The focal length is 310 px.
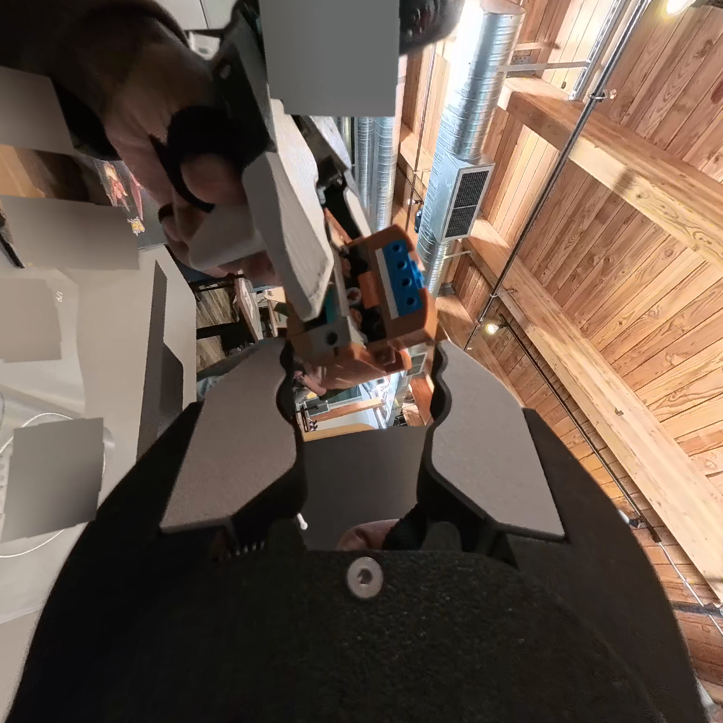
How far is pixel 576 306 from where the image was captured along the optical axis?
2.683m

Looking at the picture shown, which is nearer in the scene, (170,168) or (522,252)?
(170,168)

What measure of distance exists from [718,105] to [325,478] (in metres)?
2.666

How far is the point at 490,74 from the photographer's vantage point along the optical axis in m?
2.058

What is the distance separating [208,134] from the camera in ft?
0.369

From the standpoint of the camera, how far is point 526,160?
2.827 metres

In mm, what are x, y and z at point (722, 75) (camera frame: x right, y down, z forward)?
(1830, -1452, 1547)

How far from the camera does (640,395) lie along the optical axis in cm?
232.7

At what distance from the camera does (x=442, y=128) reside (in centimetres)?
252.9

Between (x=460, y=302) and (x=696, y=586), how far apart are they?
139.24 inches

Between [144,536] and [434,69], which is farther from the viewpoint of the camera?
[434,69]

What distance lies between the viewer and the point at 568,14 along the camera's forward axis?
86.48 inches

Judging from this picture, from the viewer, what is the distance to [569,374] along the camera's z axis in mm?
2475

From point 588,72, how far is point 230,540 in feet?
10.836

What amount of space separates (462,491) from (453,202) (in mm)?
3037

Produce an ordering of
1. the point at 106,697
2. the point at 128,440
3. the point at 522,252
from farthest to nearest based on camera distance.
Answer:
the point at 522,252
the point at 128,440
the point at 106,697

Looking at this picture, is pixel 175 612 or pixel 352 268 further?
pixel 352 268

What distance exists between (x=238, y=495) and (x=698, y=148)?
2.784 meters

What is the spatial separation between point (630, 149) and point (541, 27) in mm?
1469

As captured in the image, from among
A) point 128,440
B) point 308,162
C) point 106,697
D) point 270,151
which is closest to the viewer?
point 106,697

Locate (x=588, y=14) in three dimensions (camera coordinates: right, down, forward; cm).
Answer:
(154.2, -234.9, 207.7)

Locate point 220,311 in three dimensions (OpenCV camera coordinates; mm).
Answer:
(-2086, -742, 4631)

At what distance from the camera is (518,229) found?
312.3 cm
